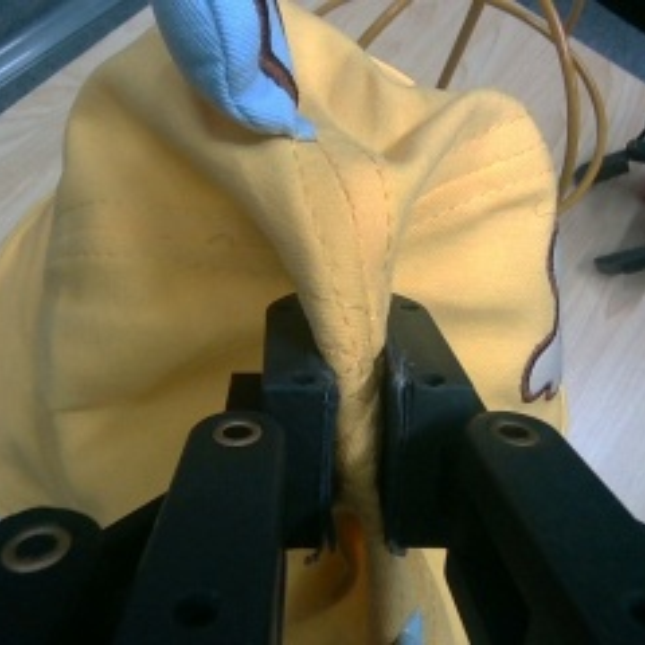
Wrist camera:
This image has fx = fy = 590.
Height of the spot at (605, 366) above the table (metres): 0.000
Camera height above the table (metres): 0.392
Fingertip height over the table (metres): 0.285
